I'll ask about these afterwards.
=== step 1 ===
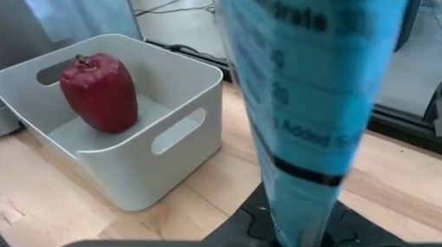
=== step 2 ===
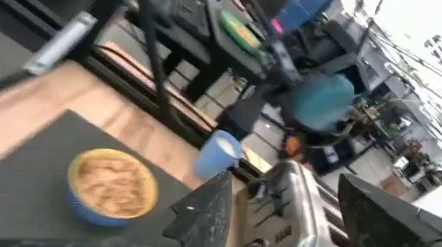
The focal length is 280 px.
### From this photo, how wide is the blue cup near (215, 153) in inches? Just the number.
3.2

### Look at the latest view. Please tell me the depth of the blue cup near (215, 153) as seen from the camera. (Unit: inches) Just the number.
24.2

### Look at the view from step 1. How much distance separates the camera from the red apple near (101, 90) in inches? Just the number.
10.7

